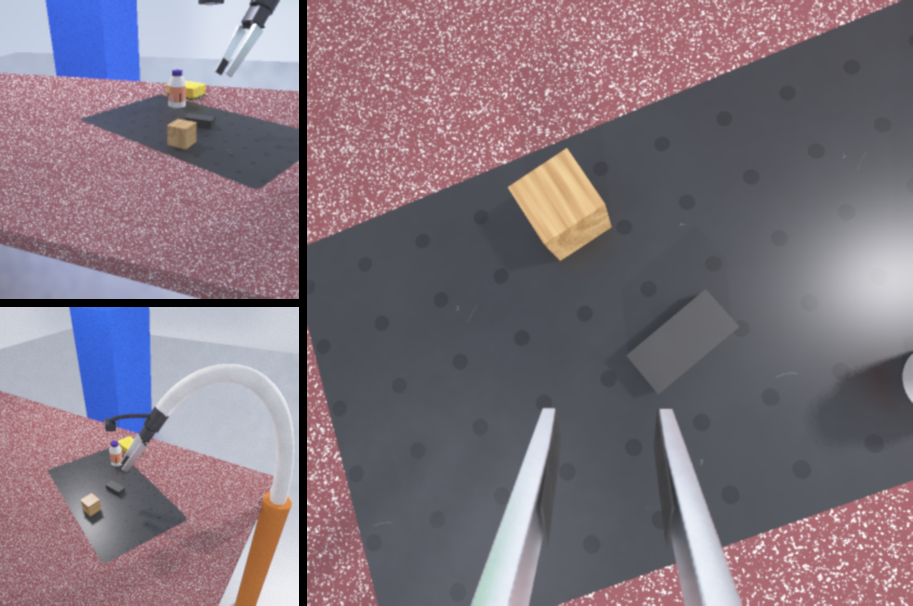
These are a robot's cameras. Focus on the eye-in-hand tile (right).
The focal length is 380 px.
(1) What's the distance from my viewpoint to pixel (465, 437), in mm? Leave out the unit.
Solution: 269
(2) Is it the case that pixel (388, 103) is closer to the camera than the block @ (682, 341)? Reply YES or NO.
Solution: NO
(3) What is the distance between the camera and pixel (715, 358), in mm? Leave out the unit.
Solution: 259
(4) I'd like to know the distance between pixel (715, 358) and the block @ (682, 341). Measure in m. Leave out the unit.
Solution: 0.03
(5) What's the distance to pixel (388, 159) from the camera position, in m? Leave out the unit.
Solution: 0.30
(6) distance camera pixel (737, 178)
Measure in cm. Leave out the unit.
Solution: 27
